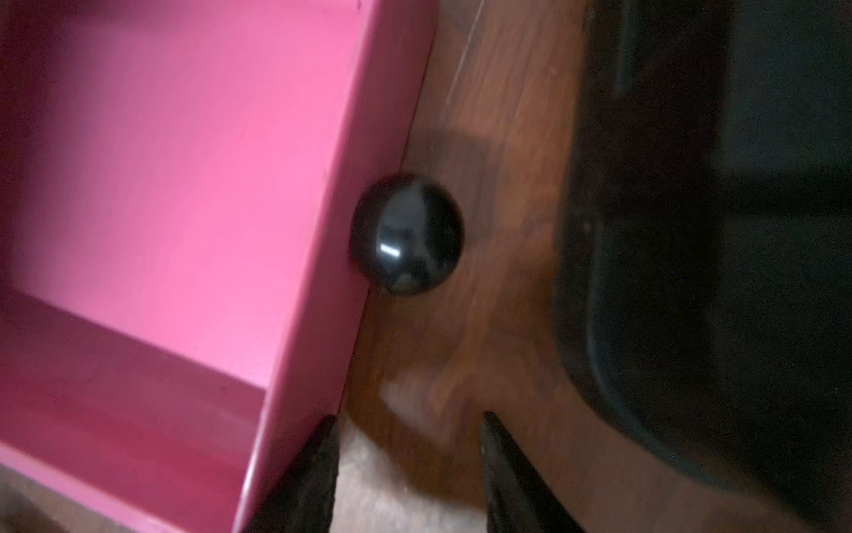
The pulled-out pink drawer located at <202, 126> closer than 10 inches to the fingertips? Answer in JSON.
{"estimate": true}
